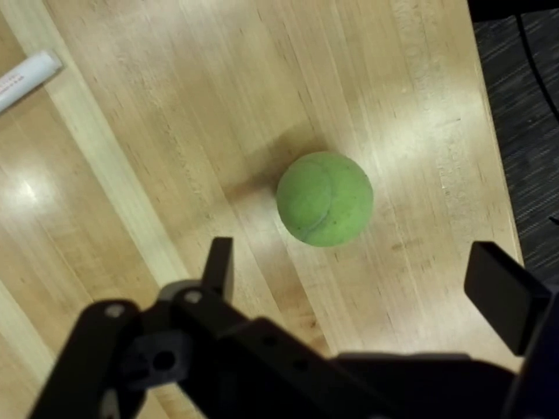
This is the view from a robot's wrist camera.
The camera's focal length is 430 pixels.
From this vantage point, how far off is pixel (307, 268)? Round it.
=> 34 centimetres or so.
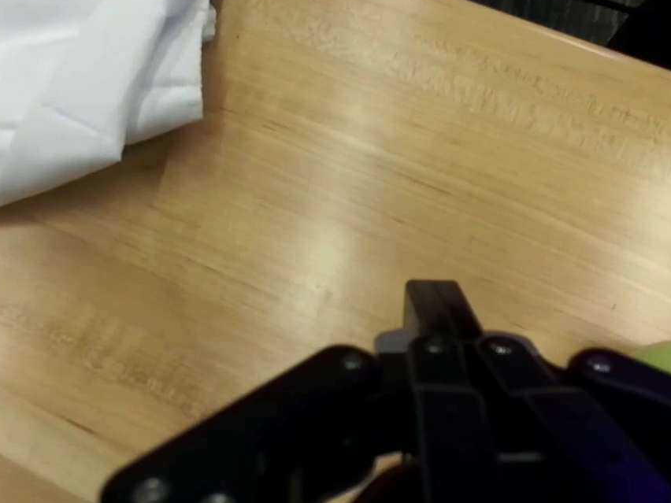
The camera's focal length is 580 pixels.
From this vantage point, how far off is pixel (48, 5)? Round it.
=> 26 centimetres or so.
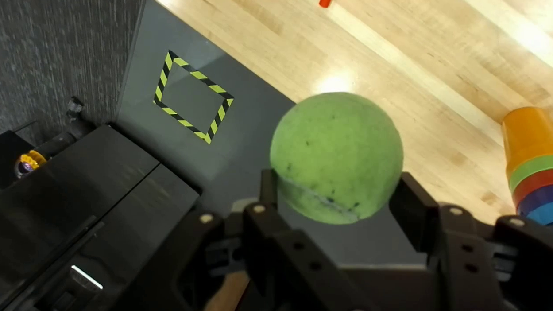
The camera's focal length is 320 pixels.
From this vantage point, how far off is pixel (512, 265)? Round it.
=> 11 centimetres or so.
